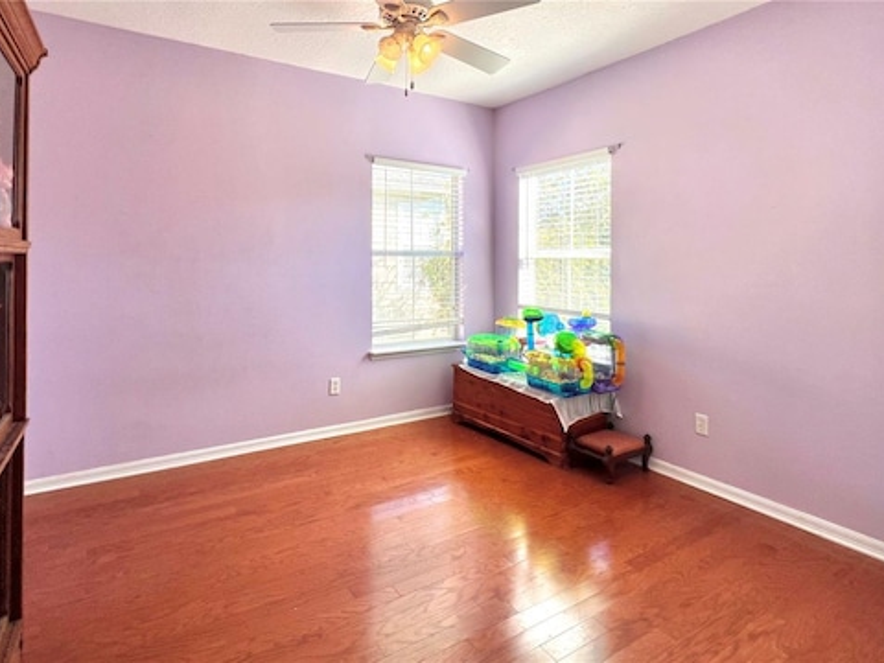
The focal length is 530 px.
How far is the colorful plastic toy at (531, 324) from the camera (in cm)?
385.9
